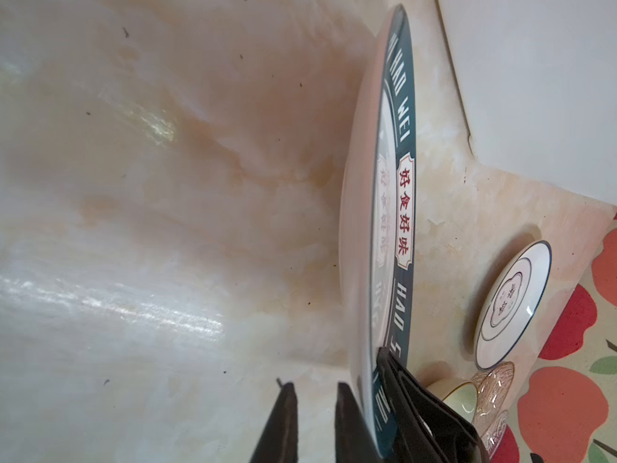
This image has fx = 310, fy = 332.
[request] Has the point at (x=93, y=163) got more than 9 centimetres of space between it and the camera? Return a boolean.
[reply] True
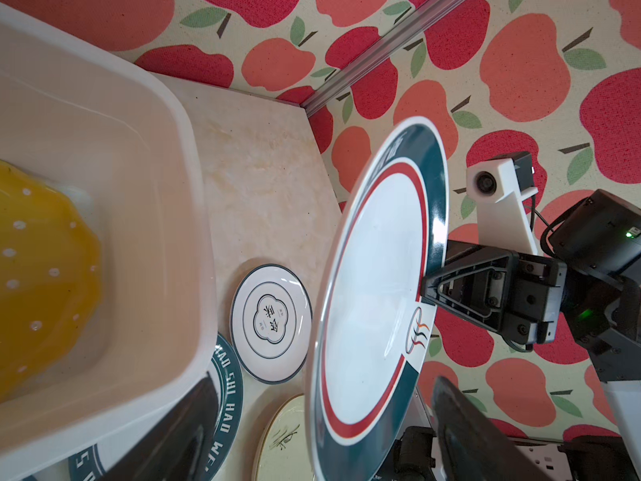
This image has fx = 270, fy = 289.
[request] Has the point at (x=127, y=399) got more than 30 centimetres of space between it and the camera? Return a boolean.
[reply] False
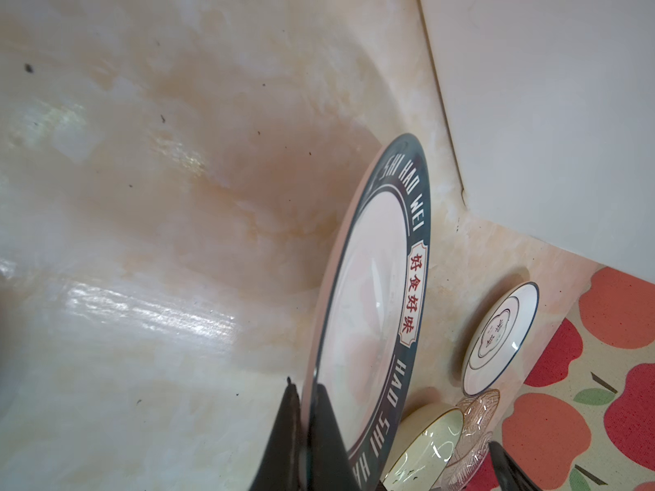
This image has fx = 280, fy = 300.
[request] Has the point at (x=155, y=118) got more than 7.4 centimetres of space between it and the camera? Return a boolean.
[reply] True
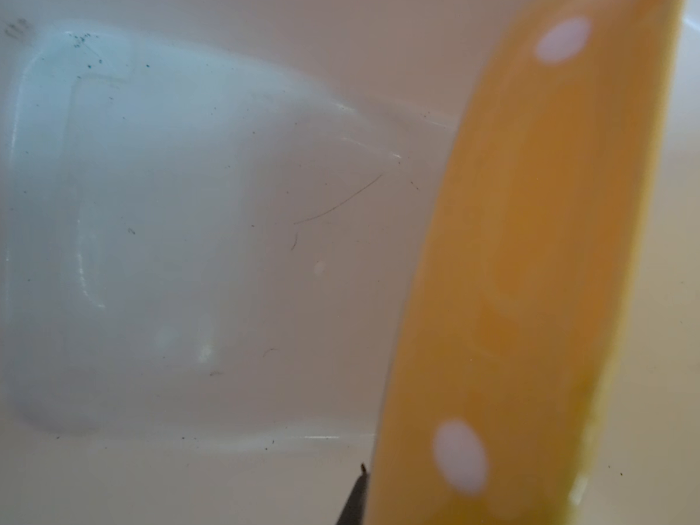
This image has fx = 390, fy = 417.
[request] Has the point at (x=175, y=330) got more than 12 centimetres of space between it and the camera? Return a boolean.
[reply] True
